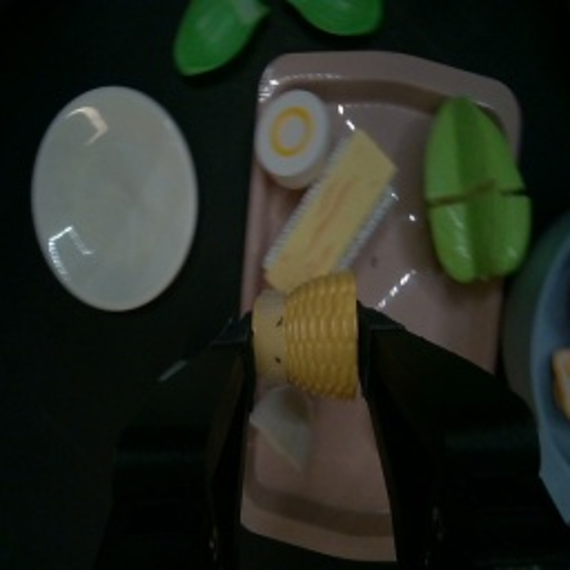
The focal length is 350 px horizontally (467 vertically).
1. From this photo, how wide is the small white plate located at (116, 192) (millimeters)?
I'd put it at 108 mm.
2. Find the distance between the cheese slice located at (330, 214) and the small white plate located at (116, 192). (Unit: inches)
Best guess: 5.5 in.
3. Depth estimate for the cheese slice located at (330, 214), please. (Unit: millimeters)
Maybe 193 mm.
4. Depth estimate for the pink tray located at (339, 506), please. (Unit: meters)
Roughly 0.229 m.
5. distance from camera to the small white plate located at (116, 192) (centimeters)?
I'd estimate 22.6 cm.
